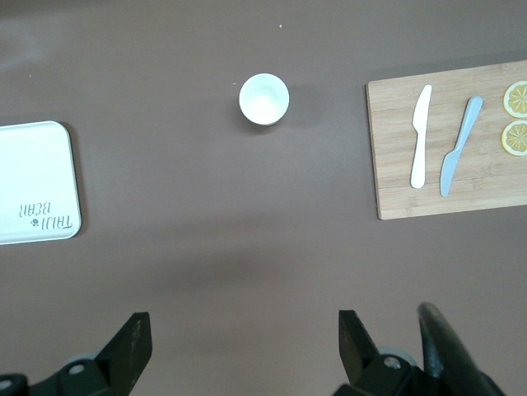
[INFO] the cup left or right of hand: right
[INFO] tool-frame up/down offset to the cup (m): up: 0.192
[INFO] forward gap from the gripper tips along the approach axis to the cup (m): 0.401
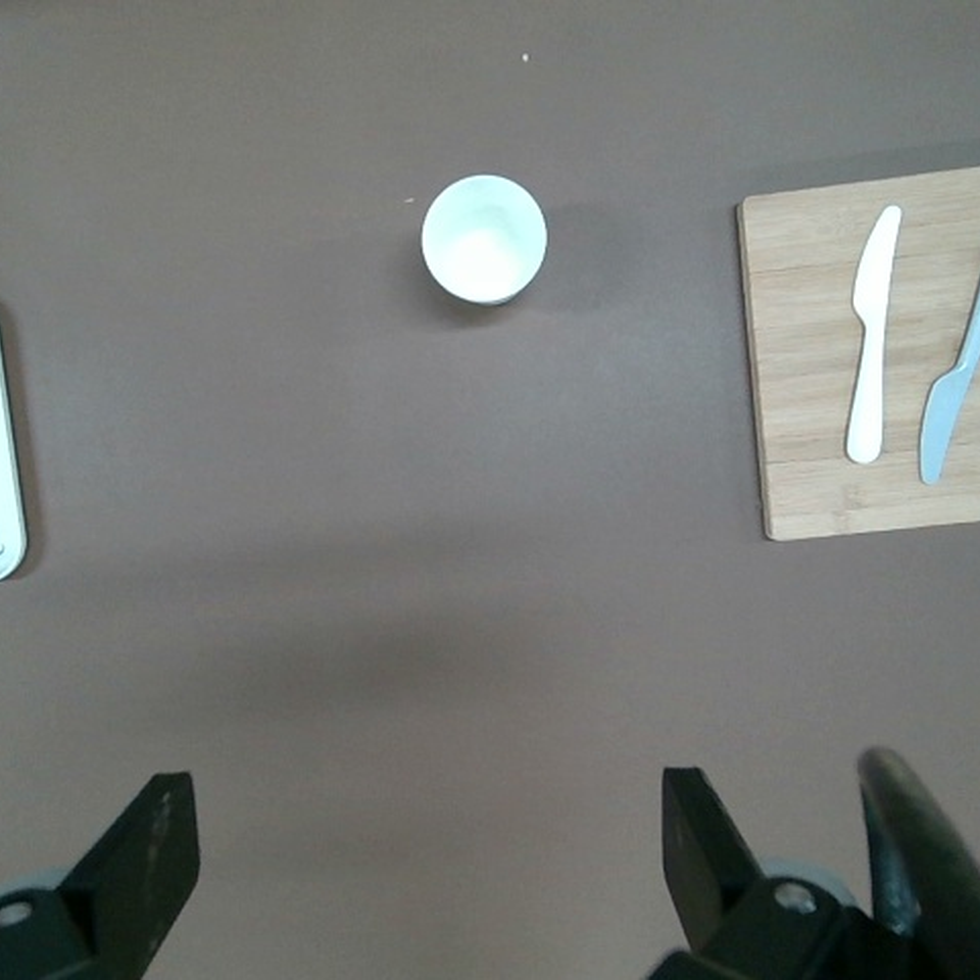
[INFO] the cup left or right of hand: right
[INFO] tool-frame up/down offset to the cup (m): up: 0.194
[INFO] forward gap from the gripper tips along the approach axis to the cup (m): 0.398
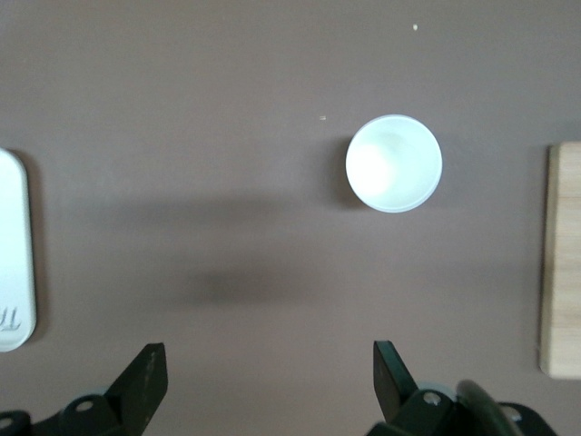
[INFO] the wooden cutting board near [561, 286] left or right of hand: right
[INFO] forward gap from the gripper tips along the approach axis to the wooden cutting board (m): 0.181
